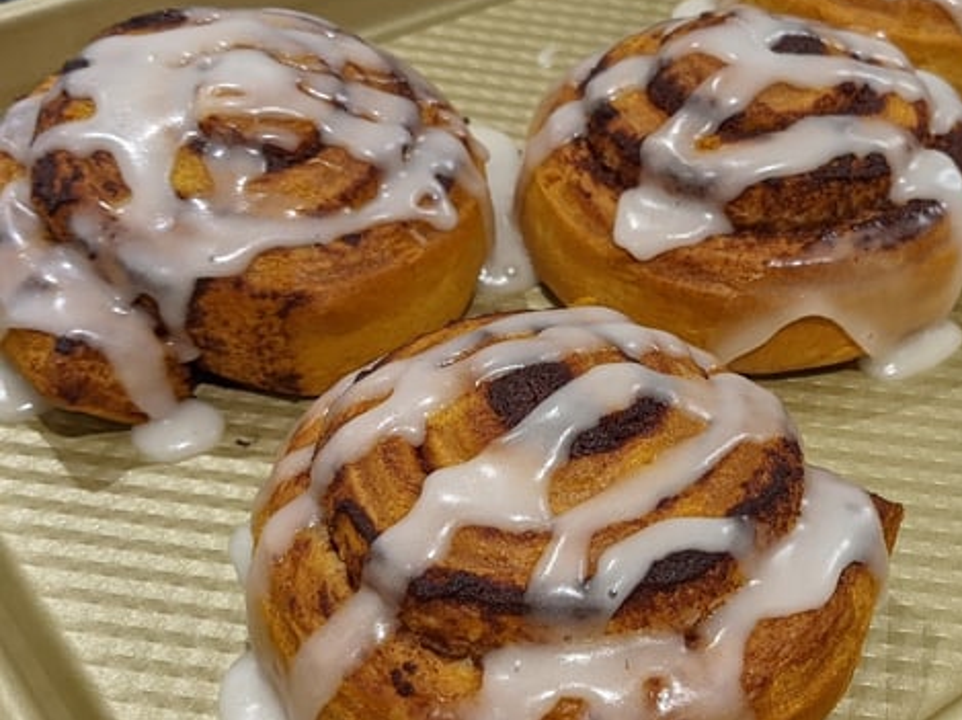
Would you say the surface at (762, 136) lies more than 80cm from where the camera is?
no
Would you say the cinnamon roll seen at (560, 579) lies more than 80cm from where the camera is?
no
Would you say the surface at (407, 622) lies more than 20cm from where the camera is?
yes
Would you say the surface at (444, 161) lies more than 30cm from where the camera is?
yes
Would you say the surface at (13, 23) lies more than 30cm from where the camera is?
yes
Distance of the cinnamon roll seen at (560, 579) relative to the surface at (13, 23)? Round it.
Roughly 20cm in a straight line.
